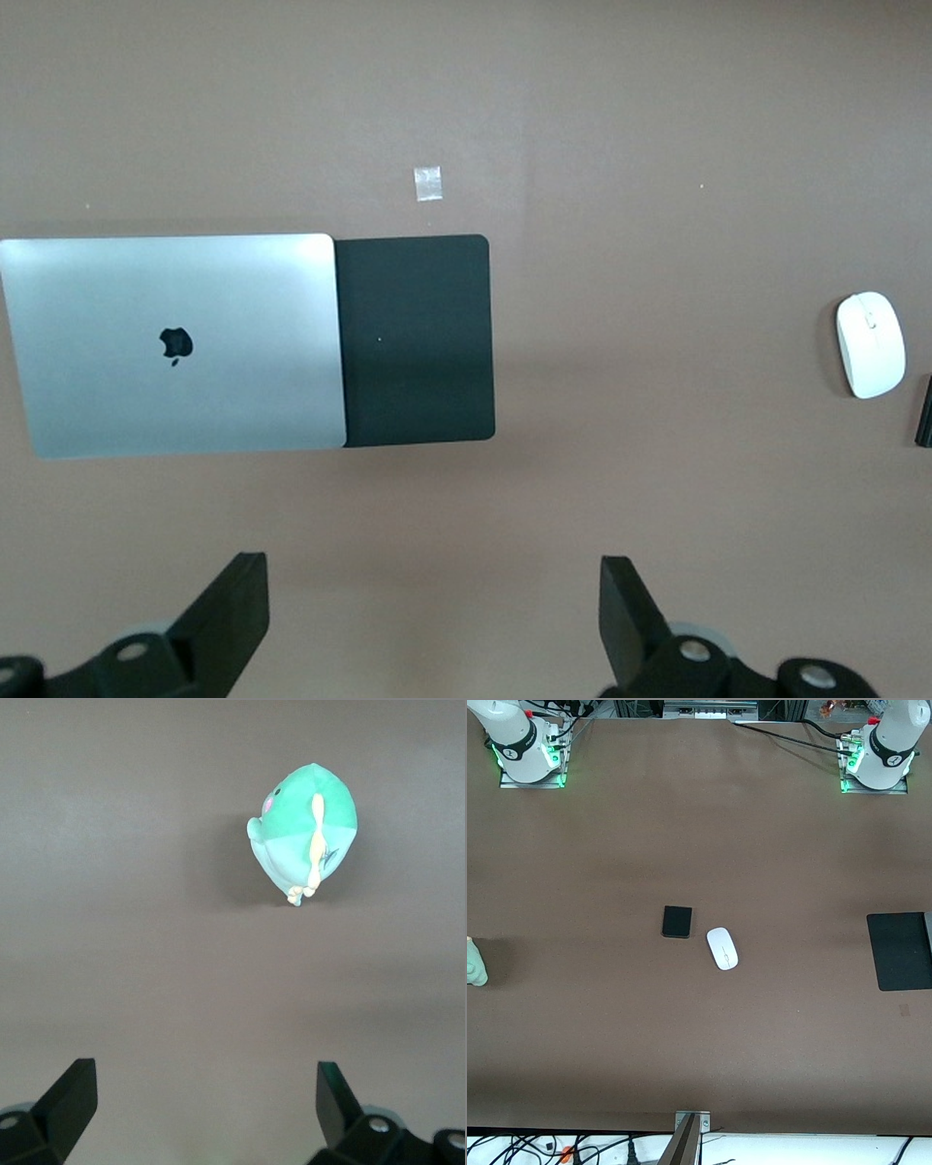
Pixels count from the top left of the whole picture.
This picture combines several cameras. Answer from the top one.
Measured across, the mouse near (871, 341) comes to 6.4 centimeters.
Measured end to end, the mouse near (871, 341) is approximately 11.3 centimeters.
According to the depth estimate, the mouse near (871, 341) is 57.0 centimeters from the camera.
